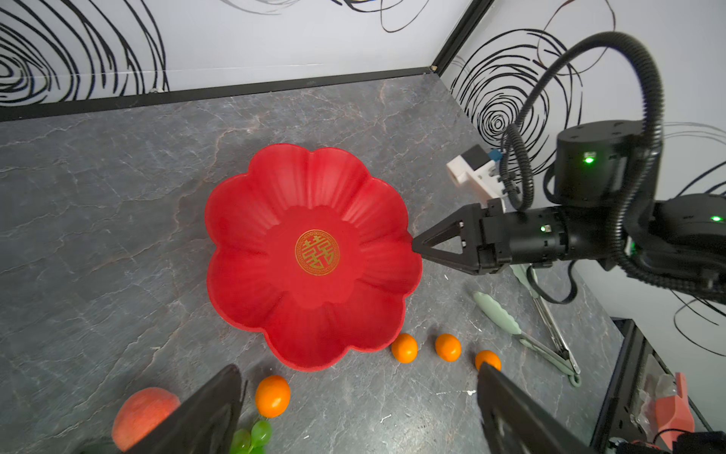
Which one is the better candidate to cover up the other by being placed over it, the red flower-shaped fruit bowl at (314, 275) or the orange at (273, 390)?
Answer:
The red flower-shaped fruit bowl.
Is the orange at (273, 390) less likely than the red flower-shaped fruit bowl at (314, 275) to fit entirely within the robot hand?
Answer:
No.
